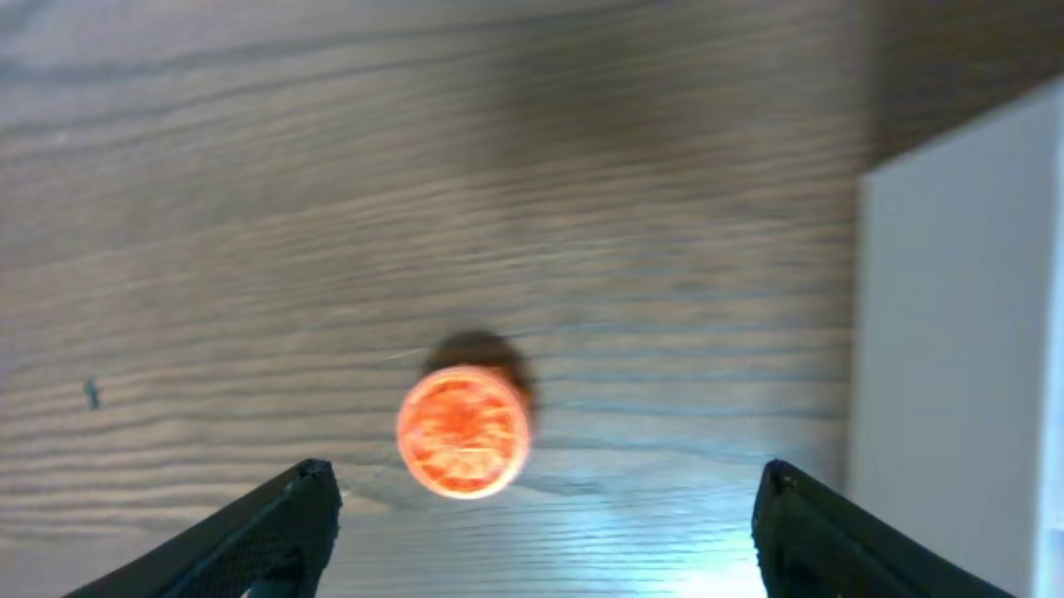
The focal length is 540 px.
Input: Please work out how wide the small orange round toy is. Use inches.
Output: 2.1 inches, roughly.
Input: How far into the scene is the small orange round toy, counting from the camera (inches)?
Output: 8.2 inches.
